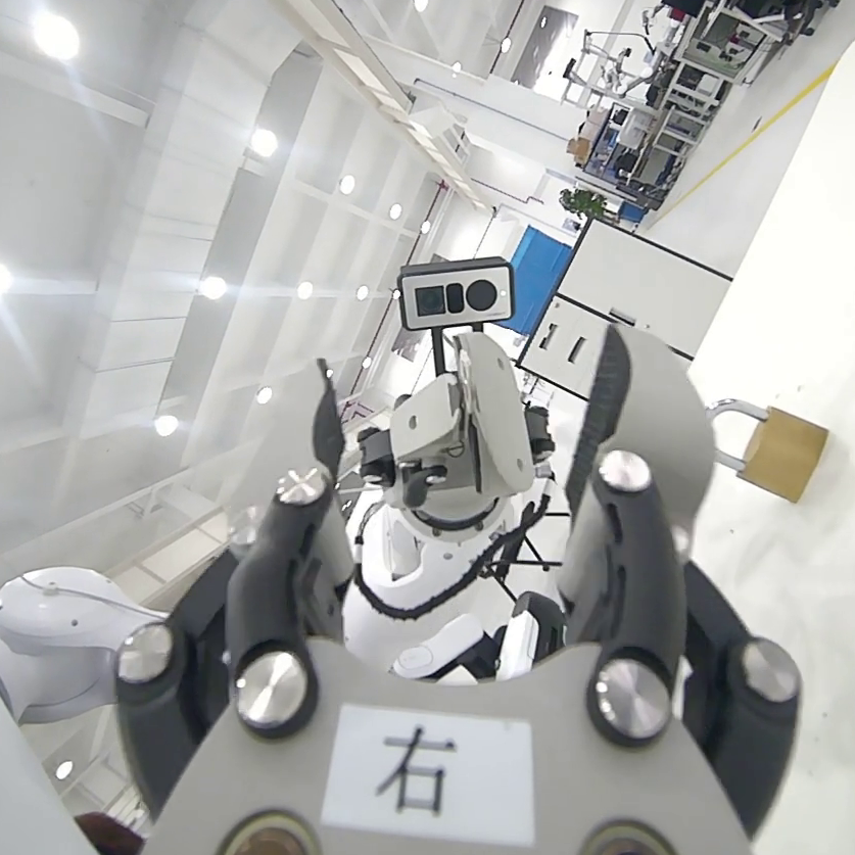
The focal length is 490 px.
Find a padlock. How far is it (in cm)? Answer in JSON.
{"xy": [782, 454], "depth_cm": 25.2}
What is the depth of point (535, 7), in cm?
558.3
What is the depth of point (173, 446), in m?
4.496
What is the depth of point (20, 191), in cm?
267.2
